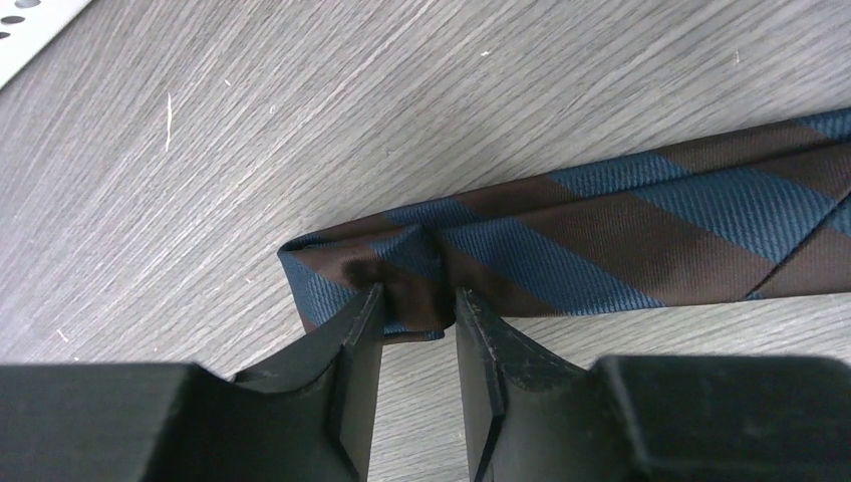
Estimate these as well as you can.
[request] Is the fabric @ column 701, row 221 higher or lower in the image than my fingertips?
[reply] higher
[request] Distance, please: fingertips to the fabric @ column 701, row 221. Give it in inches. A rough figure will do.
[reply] 3 inches
